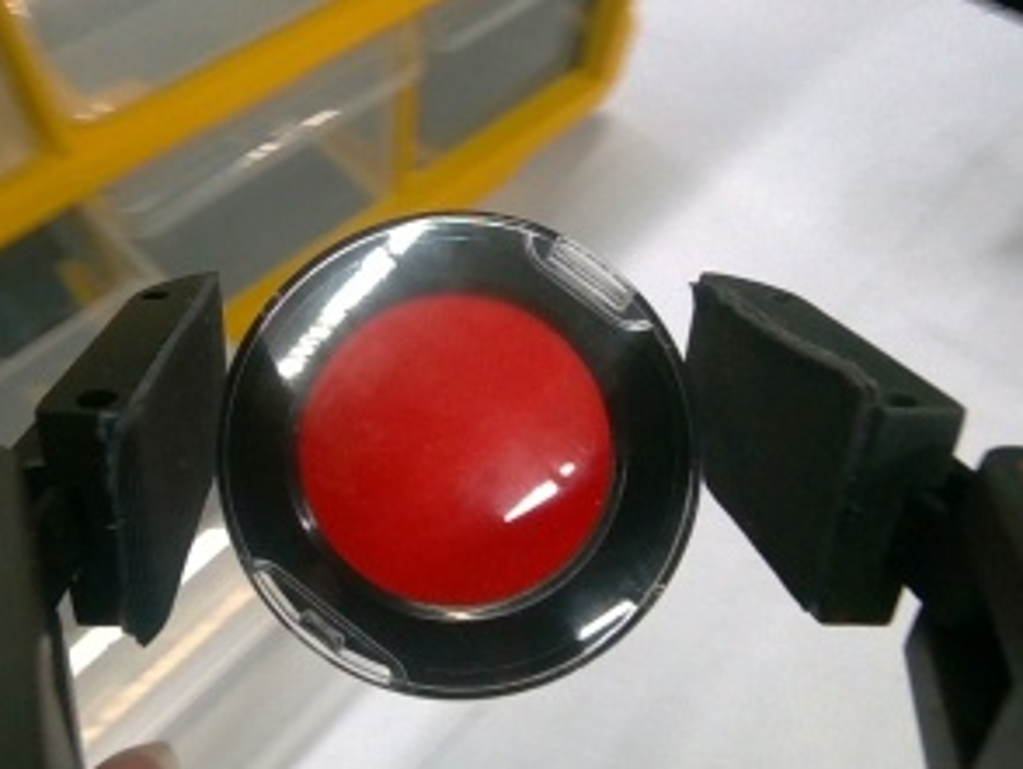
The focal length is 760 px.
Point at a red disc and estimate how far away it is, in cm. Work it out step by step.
Pixel: (457, 454)
Opposite edges: (347, 341), (568, 563)
Span in pixels = sqrt((568 - 347)**2 + (563 - 341)**2) = 313 px
Real span ~ 3.7 cm
Depth = focal length * real span / span in pixels = 760 * 3.7 / 313 = 9.0 cm
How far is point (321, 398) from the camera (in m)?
0.090
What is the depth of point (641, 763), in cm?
23.3
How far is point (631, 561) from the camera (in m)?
0.088
